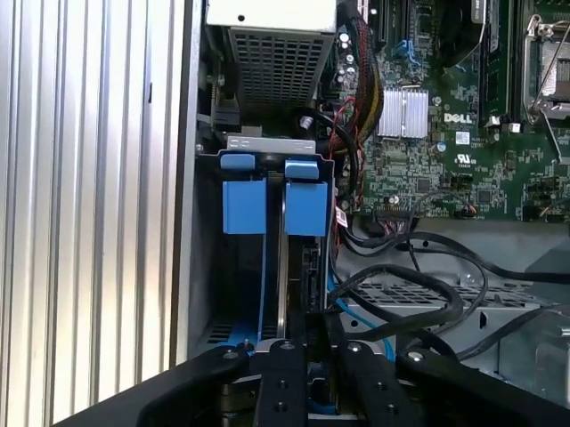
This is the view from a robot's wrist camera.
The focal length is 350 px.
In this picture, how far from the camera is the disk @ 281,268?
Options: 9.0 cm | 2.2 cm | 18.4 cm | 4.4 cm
18.4 cm
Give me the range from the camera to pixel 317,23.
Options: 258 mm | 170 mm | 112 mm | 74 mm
170 mm
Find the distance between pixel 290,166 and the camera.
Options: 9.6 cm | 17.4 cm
17.4 cm
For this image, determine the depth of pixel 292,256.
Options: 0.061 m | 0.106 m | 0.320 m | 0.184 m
0.184 m
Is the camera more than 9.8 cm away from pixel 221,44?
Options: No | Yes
Yes
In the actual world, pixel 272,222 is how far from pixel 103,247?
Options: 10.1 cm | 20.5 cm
20.5 cm
